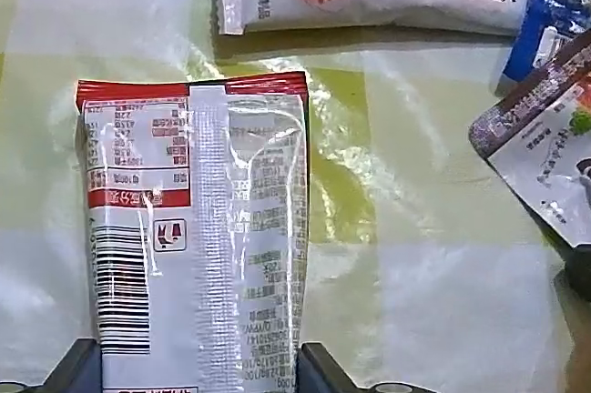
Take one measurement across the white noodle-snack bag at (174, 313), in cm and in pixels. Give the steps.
True size ≈ 4.8 cm
Opposite edges: (96, 317), (299, 309)
Size in the image = sqrt((299 - 96)^2 + (317 - 309)^2) = 203 px
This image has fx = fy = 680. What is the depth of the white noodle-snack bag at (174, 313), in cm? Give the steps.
Distance = focal length * true size / size in the image = 680 * 4.8 / 203 = 16.1 cm
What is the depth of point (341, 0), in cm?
19.7
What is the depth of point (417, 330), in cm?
18.2
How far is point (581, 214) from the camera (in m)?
0.190
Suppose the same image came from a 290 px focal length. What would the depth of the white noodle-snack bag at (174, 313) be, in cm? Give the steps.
Distance = focal length * true size / size in the image = 290 * 4.8 / 203 = 6.9 cm
